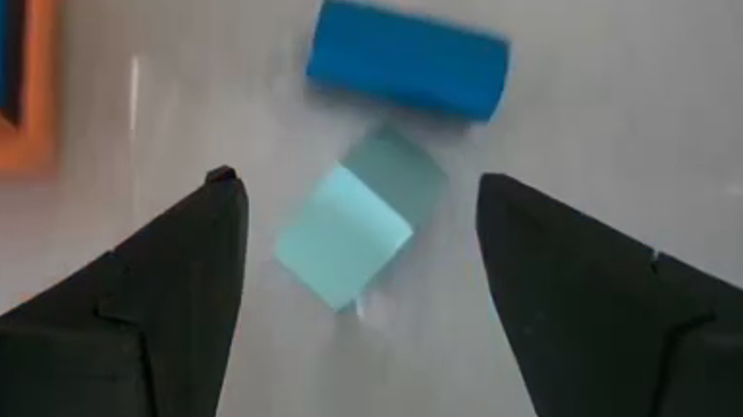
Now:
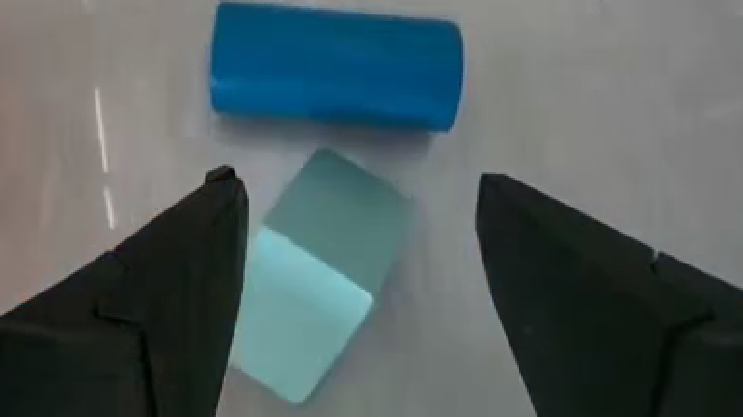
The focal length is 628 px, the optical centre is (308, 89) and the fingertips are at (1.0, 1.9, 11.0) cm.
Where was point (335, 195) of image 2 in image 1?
[389, 158]
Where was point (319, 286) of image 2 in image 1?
[373, 216]
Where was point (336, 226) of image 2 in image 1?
[393, 176]
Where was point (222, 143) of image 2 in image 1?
[307, 106]
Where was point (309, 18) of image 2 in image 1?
[393, 20]
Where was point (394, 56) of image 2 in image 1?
[454, 58]
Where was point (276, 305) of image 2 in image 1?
[336, 229]
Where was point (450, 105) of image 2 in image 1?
[491, 104]
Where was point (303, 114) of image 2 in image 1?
[379, 92]
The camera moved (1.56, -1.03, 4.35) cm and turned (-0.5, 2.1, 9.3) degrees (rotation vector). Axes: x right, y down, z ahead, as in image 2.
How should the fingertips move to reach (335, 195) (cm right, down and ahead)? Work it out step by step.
In image 1: (389, 158)
Lens distortion: small
Without the rotation = (389, 158) rotated by (0.5, -2.1, -9.3) degrees = (375, 140)
Disparity in y = 140 - 195 = -55 px
Pixels from centre = 140 - 89 = 51 px
Depth = (focal length · move down - pixels from centre · move ahead) / disparity = (628 · (-1.03) - 51 · 4.35) / (-55) = (-646.84 - 221.85) / (-55) = -868.69 / (-55) = 15.8 cm
Right of the camera = (x - centre x) · depth / focal length = (335 - 308) · 15.8 / 628 = 0.7 cm
Down from the camera = (y - centre y) · depth / focal length = (195 - 89) · 15.8 / 628 = 2.7 cm
From the fingertips = (right, down, depth) - fingertips = (0.7, 2.7, 15.8) - (1.0, 1.9, 11.0) = (-0.3, 0.8, 4.8) cm
If I closed now, would that point be between the fingertips? no
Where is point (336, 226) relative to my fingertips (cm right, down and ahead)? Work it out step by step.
In image 1: (393, 176)
Lens distortion: small
Without the rotation = (393, 176) rotated by (0.5, -2.1, -9.3) degrees = (382, 157)
Disparity in y = 157 - 226 = -69 px
Pixels from centre = 157 - 89 = 68 px
Depth = (focal length · move down - pixels from centre · move ahead) / disparity = (628 · (-1.03) - 68 · 4.35) / (-69) = (-646.84 - 295.8) / (-69) = -942.64 / (-69) = 13.7 cm
Right of the camera = (x - centre x) · depth / focal length = (336 - 308) · 13.7 / 628 = 0.6 cm
Down from the camera = (y - centre y) · depth / focal length = (226 - 89) · 13.7 / 628 = 3.0 cm
From the fingertips = (right, down, depth) - fingertips = (0.6, 3.0, 13.7) - (1.0, 1.9, 11.0) = (-0.4, 1.1, 2.7) cm
If I closed now, would that point be between the fingertips? no
